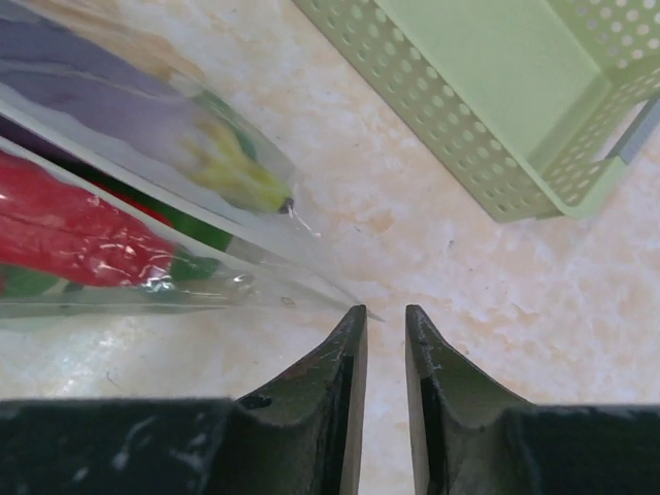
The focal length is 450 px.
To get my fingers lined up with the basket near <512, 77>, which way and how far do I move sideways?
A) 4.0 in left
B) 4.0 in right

B) 4.0 in right

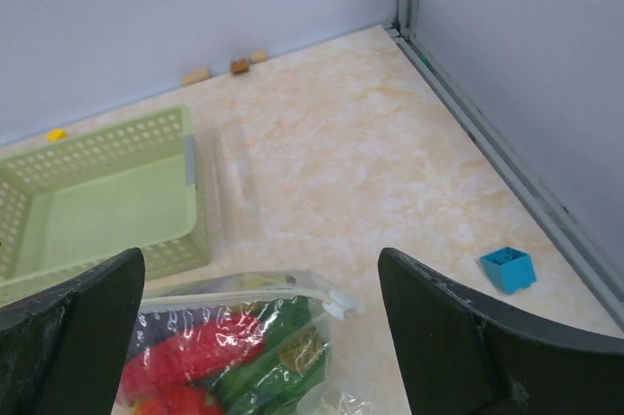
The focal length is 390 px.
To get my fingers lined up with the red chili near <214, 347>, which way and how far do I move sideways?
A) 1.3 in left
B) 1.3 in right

A) 1.3 in left

